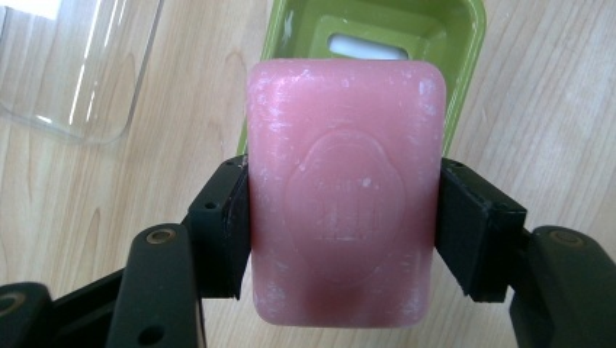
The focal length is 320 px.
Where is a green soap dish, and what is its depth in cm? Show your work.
Position in the image: (430, 31)
Edge pixels: (271, 17), (469, 79)
Size in pixels = sqrt((469 - 271)^2 + (79 - 17)^2) = 207 px
True size: about 9.1 cm
Distance = focal length * true size / size in pixels = 320 * 9.1 / 207 = 14.1 cm
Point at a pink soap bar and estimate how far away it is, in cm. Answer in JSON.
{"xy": [345, 115], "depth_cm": 7.3}
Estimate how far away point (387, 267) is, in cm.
8.0
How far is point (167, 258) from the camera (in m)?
0.06
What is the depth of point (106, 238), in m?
0.20
